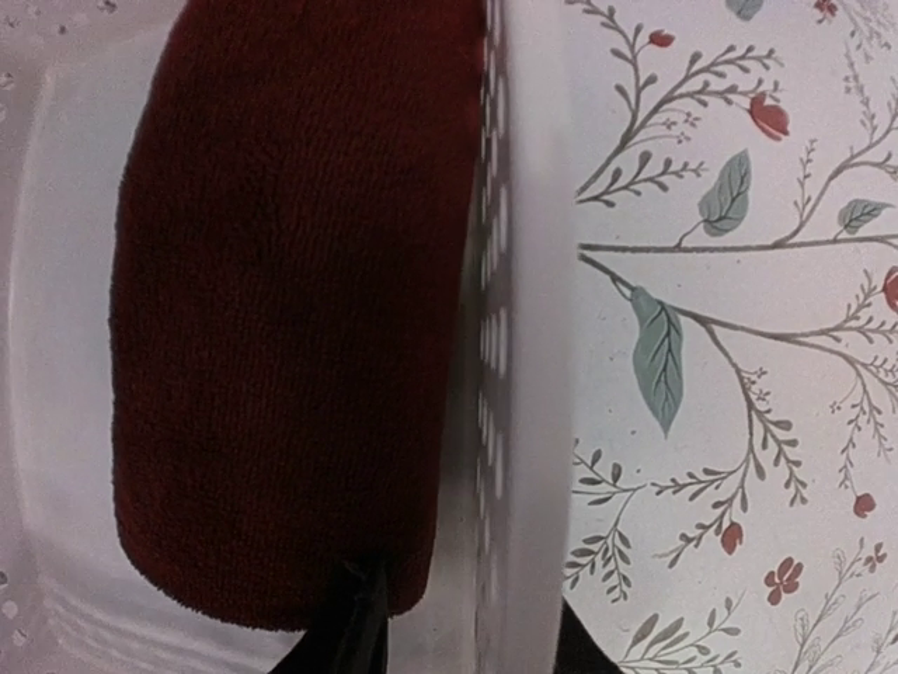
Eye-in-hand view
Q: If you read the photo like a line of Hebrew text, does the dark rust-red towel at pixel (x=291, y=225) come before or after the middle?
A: After
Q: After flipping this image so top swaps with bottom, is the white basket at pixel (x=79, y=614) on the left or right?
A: Left
